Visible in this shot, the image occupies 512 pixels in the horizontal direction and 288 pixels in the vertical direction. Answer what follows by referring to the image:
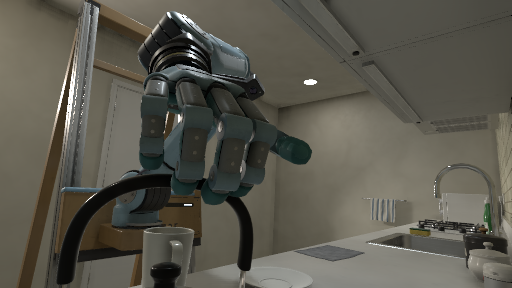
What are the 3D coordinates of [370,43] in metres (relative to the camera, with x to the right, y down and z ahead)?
(0.261, -0.229, 0.616)

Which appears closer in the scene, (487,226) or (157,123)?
(157,123)

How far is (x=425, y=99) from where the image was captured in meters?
0.937

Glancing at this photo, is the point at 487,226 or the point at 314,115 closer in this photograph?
the point at 487,226

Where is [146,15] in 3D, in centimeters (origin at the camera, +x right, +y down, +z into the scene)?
(-94.2, -110.6, 232.4)

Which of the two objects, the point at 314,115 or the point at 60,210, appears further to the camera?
the point at 314,115

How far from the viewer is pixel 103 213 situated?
2.646 feet

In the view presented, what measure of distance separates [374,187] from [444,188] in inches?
28.80

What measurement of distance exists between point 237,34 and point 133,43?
1.112 m

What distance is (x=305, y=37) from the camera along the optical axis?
252.0 centimetres

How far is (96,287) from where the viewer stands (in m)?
2.355

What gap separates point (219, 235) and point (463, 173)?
9.375 ft

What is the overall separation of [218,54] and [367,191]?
11.407 ft

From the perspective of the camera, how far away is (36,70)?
84.67 inches

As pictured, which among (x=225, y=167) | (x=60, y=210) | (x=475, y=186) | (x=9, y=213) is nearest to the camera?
(x=225, y=167)

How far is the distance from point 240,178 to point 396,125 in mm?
3669

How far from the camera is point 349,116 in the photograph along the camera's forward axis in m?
3.786

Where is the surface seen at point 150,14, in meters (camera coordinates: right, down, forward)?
(-0.902, -1.107, 2.308)

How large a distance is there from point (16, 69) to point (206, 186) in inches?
105.53

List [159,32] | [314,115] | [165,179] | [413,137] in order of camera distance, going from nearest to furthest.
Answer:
[165,179] → [159,32] → [413,137] → [314,115]

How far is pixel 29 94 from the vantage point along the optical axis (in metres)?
2.106

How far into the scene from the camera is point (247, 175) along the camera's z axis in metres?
0.164

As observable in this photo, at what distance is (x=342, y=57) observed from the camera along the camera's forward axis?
68.5 cm
